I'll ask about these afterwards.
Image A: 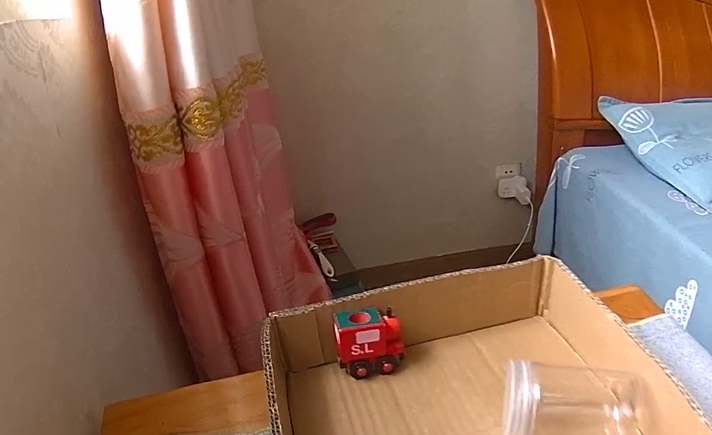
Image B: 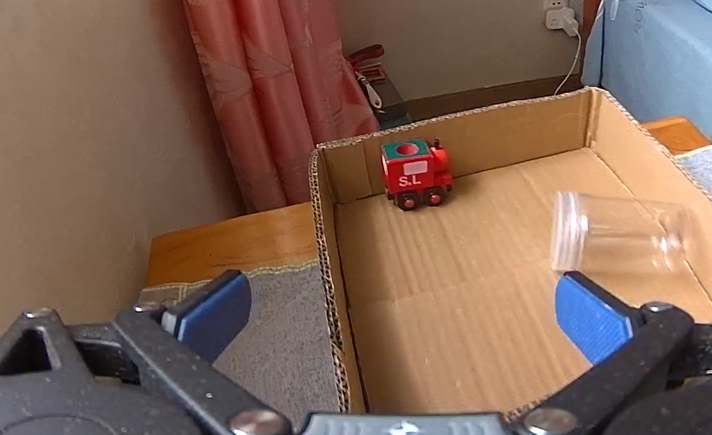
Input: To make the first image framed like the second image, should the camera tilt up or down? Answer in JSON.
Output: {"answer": "down"}
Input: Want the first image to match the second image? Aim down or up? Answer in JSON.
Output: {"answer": "down"}
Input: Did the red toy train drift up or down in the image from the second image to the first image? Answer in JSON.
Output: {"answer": "down"}
